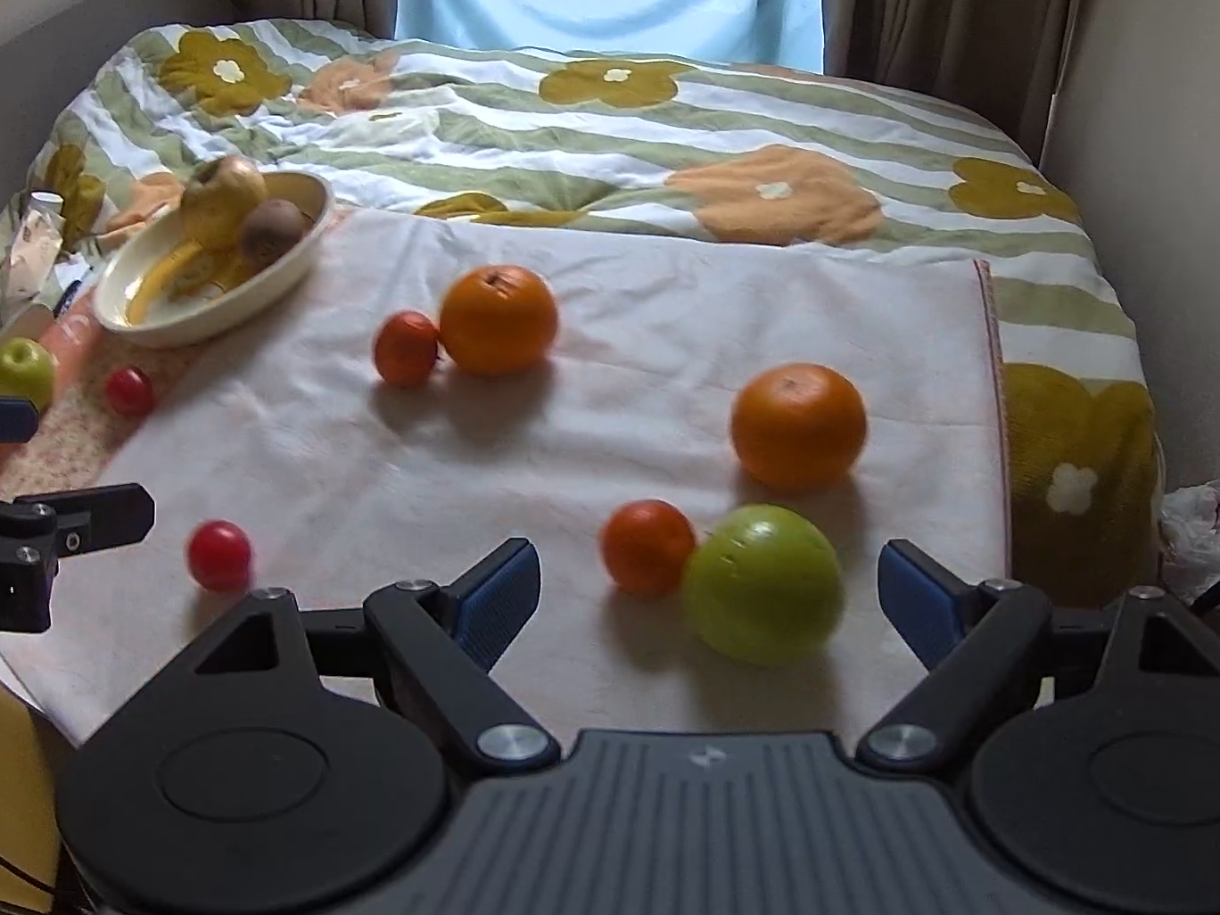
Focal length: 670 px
Exceeds 0.1 m in width: the green apple at [763, 594]? Yes or no? -> no
Ignore everything else; how wide is the orange fruit at [797, 421]? Report lengths in m. -> I'd estimate 0.057 m.
Please report the distance between the lens and the orange fruit at [797, 421]. Report lengths in m. -> Looks like 0.265 m.
